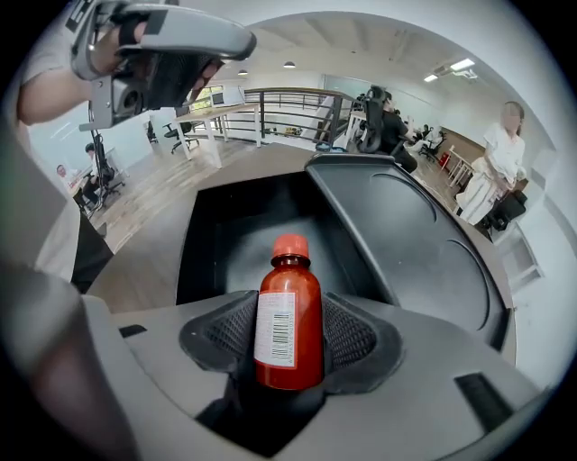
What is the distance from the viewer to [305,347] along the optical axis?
3.42 inches

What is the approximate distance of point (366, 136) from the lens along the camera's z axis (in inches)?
58.56

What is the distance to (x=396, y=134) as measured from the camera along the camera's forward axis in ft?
3.91

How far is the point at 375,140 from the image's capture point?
1.38m

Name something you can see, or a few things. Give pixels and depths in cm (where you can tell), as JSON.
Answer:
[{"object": "black box", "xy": [203, 242]}, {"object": "bottle", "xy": [289, 310], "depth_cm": 10.0}]

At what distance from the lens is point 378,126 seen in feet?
4.07

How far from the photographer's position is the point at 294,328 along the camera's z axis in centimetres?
9.4

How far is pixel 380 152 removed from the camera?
145.4 centimetres
